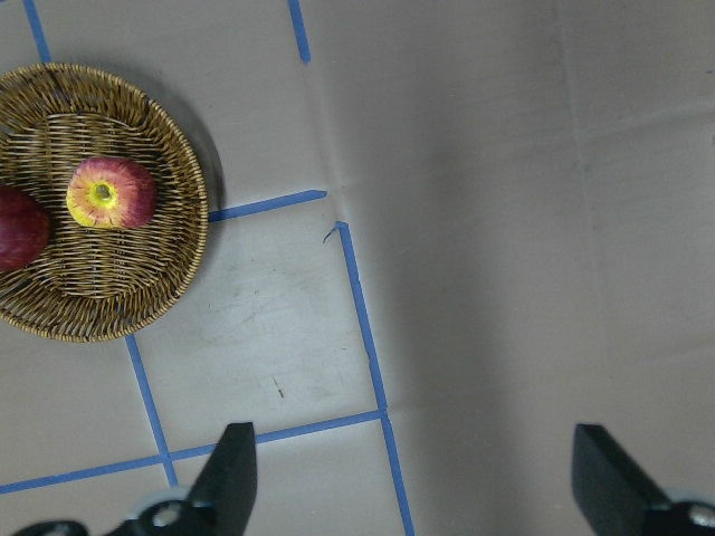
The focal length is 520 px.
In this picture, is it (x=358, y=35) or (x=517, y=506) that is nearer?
(x=358, y=35)

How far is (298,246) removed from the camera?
515mm

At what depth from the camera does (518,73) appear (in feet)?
1.60

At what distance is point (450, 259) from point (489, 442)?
20.3 centimetres

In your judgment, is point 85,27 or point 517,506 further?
point 517,506

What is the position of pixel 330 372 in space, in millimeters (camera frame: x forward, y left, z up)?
(536, 34, -109)

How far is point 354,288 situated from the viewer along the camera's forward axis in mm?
522

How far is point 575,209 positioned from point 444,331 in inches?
6.98

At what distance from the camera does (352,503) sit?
0.56 metres

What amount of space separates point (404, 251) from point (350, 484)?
0.26 meters

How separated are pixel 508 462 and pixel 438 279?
0.22 metres

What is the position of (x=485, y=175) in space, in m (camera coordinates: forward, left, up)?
(0.504, -0.120, 0.089)

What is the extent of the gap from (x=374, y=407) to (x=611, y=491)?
1.424ft

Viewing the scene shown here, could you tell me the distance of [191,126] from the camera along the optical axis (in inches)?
19.52

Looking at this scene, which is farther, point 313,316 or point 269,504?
point 269,504

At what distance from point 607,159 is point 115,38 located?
1.580 ft

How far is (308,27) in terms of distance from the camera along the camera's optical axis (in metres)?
0.48

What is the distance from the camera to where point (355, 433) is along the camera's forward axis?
0.55 meters

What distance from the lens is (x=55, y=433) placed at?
54.4 cm

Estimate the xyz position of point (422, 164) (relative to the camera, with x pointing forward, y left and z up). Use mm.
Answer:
(503, -59, 100)

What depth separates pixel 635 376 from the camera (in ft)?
1.76
